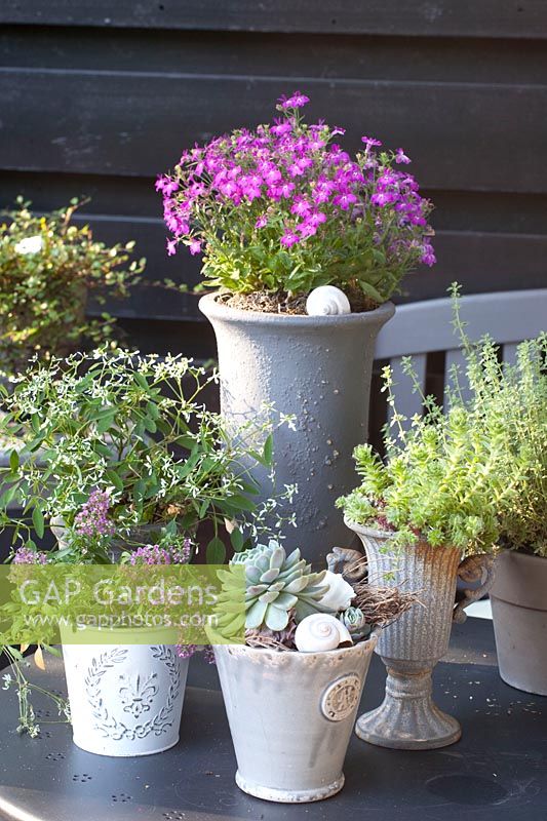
### Hey, how wide's the urn pedestal foot at (408, 715)?
Roughly 0.1 m

### Give me the depth of the grey urn planter at (306, 393).
Roughly 2.0 m

### Give the depth of the white snail shell at (320, 633) relative to the camera.
Roughly 1.7 m

